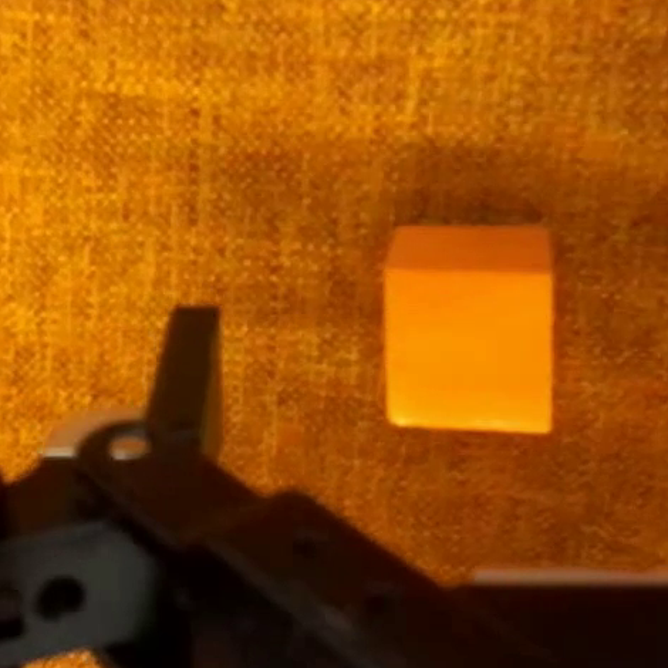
**The orange block: how wide?**
1.0 inches

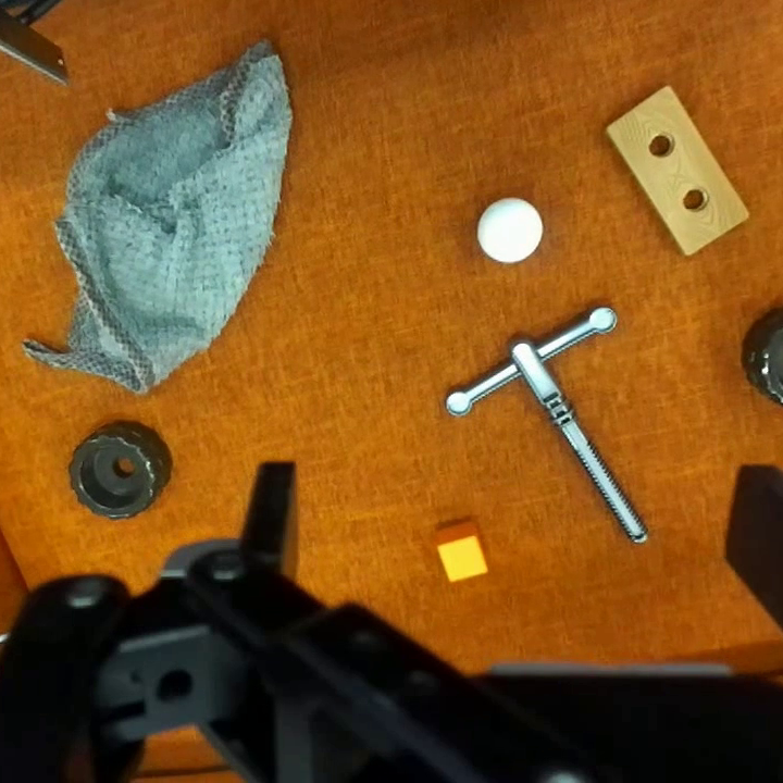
**The grey cloth: how wide?**
5.0 inches

